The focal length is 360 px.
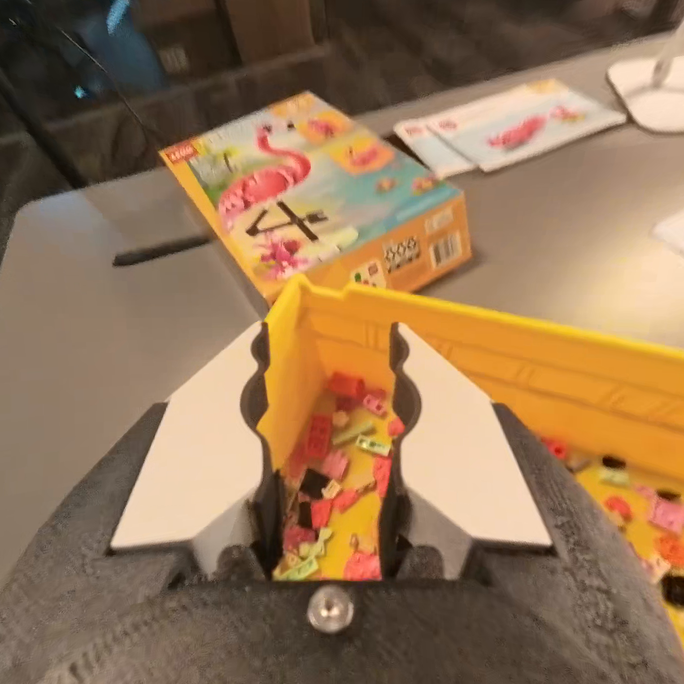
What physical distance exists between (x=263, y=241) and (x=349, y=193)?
0.292ft

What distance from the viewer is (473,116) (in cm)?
48.6

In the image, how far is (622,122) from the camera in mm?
452

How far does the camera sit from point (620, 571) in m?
0.057

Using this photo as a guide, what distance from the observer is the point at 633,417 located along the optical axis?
0.206 meters

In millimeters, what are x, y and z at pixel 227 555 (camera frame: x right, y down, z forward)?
(-20, 36, 58)

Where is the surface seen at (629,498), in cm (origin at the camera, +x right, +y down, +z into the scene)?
(18.0, 10.0, 22.6)

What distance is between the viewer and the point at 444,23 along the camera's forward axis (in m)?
2.394

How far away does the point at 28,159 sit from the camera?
6.925ft

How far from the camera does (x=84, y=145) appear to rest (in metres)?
2.102

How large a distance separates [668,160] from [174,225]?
0.550 metres

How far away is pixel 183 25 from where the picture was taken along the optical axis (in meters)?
2.233

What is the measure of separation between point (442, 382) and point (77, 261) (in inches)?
18.11

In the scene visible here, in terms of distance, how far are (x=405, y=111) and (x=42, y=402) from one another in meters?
0.545

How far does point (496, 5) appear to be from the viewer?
2447 millimetres

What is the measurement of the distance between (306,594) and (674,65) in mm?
733

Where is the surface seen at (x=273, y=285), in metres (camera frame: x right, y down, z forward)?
(-0.052, -0.040, 0.270)

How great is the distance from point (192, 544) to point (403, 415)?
0.067 metres
